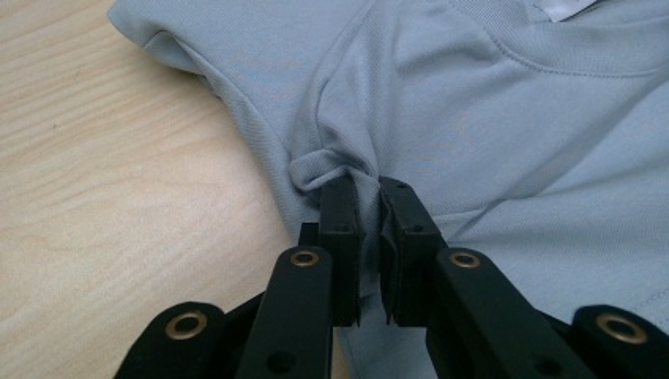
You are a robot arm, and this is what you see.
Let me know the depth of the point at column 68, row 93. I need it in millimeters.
141
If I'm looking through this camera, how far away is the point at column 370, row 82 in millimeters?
132
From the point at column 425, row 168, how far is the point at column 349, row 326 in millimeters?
59
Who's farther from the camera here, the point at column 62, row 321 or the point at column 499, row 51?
point at column 499, row 51
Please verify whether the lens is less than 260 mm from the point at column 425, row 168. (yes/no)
yes
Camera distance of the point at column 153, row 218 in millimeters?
119
